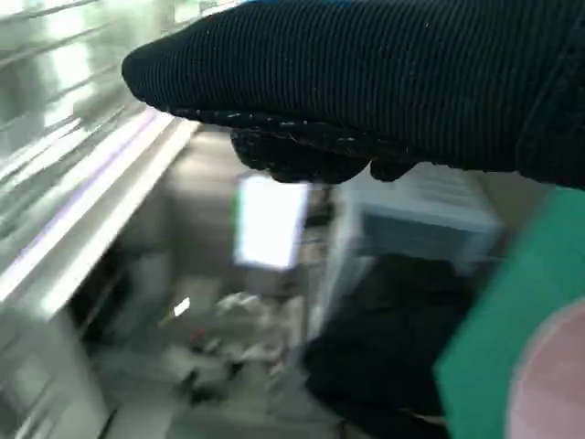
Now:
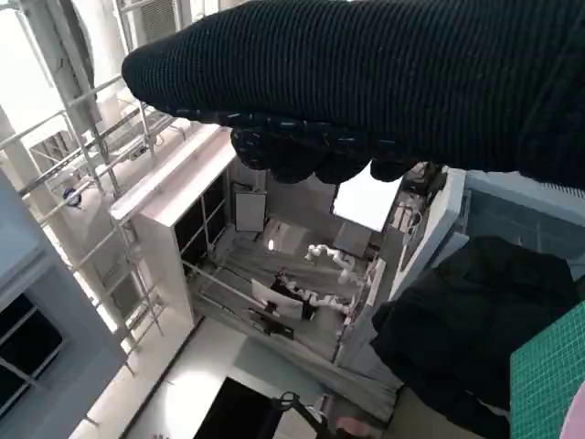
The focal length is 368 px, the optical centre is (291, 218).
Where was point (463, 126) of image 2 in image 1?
on the gripper
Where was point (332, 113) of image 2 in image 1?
on the gripper
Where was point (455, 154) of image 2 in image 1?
on the gripper
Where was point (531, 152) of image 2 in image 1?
on the gripper
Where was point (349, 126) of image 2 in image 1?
on the gripper
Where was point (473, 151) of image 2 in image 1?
on the gripper
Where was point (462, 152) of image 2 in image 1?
on the gripper
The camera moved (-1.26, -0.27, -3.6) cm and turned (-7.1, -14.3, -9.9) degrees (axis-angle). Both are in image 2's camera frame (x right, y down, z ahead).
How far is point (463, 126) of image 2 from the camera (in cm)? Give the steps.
Match in image 1: it moves with the camera, so can't triangulate
Depth by eye ≈ 6.4 cm
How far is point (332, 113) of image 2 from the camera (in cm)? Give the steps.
Match in image 1: it moves with the camera, so can't triangulate
Depth by eye ≈ 7.2 cm
